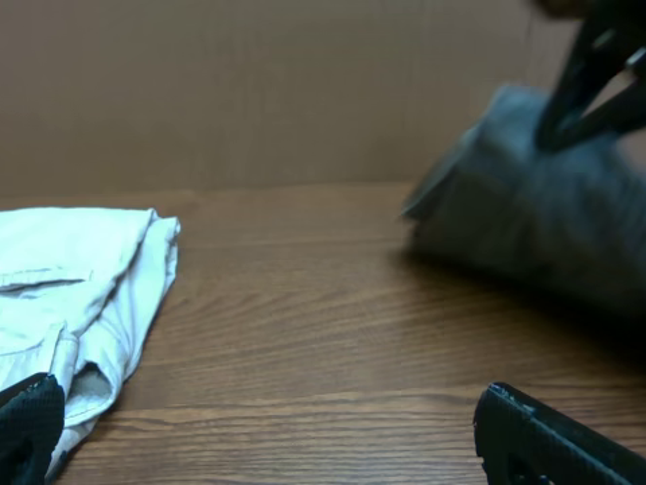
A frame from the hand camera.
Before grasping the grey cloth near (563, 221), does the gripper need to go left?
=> no
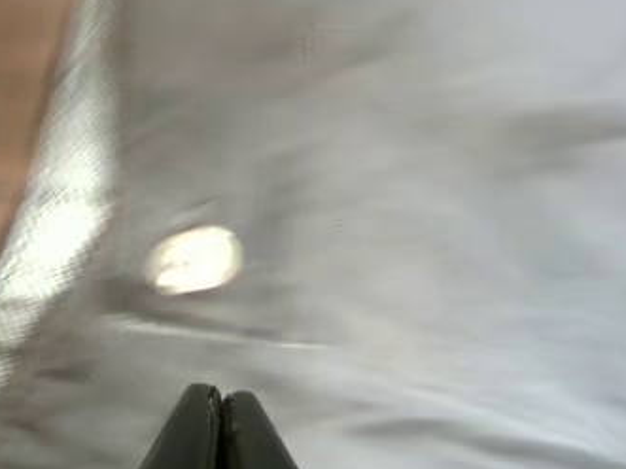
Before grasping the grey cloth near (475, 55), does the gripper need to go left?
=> no
